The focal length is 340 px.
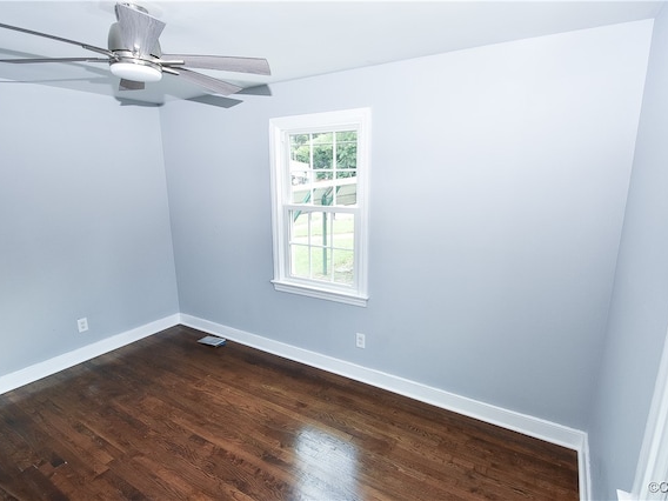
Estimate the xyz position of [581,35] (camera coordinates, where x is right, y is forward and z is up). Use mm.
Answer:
(1243, 1681, 1076)

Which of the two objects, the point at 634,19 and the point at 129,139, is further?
the point at 129,139

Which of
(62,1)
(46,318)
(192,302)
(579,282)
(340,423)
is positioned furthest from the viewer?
(192,302)

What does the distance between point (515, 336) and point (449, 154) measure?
1.21 m

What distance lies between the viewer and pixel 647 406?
3.45ft

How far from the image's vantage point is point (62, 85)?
8.92ft

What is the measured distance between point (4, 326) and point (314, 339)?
2.36 m

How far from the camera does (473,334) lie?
88.1 inches

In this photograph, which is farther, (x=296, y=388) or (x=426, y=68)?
(x=296, y=388)

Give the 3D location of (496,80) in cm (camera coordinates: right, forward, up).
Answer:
(92, 191, 96)

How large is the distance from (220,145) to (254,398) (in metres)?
2.16

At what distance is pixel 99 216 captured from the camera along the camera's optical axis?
3.13 meters

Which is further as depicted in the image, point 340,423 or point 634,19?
point 340,423

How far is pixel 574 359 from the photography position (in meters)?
1.97

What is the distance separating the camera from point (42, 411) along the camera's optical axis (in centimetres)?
249

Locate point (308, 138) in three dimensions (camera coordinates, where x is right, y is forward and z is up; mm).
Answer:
(-197, 2742, 895)

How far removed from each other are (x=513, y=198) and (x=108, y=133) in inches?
131

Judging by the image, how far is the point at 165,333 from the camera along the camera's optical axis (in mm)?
3649

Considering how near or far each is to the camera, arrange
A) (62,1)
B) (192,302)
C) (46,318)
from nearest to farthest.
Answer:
(62,1)
(46,318)
(192,302)

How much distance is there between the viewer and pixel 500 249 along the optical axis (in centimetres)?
206

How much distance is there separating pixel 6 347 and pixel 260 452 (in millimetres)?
2218

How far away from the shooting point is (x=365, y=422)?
2305mm

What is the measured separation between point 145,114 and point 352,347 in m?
2.91
